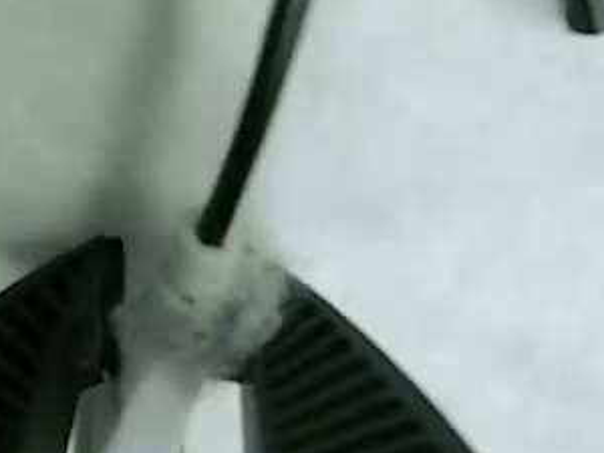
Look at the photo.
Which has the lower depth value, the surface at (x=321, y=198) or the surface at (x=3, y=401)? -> surface at (x=3, y=401)
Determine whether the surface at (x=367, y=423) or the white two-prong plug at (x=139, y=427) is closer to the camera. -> surface at (x=367, y=423)
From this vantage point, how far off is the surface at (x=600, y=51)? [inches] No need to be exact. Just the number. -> 4
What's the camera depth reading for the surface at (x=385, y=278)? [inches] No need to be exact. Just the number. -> 5
